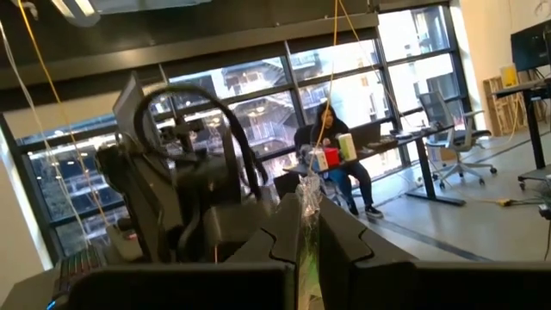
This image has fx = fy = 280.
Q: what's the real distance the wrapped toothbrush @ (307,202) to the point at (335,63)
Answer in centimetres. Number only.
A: 409.4
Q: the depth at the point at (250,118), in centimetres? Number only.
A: 365.4
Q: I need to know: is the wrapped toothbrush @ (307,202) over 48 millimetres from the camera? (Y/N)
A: Y
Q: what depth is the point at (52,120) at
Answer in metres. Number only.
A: 2.947
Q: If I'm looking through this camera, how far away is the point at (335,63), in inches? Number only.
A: 153.6
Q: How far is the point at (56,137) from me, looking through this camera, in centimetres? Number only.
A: 296.9
